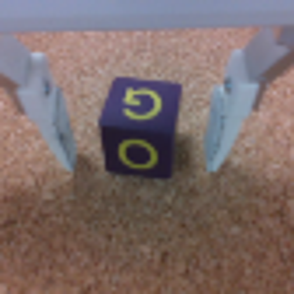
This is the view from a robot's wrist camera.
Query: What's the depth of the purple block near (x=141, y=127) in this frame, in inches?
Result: 6 inches.
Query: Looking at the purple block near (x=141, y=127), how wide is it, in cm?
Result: 3 centimeters.
